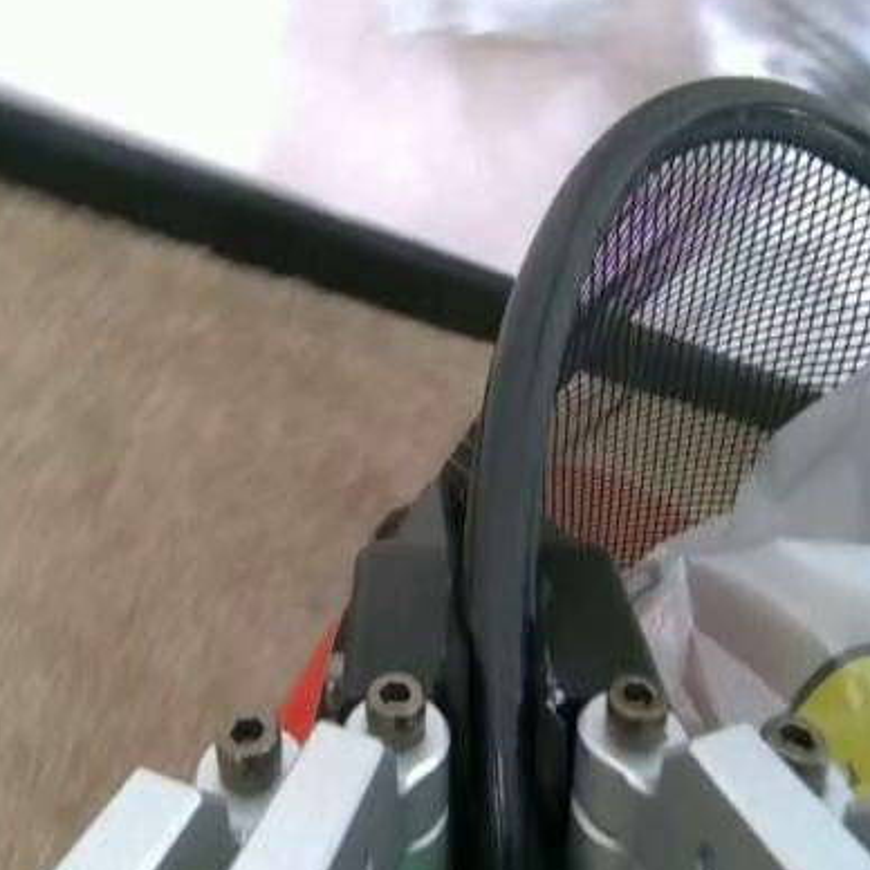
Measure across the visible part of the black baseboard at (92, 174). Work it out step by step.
Real size ≈ 3.7 cm
Endpoints: (82, 204), (106, 137)
Size in pixels = √((106 - 82)² + (204 - 137)²) = 71 px
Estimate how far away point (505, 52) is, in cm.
35.2
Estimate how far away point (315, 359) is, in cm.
45.8
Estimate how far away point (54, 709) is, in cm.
34.1
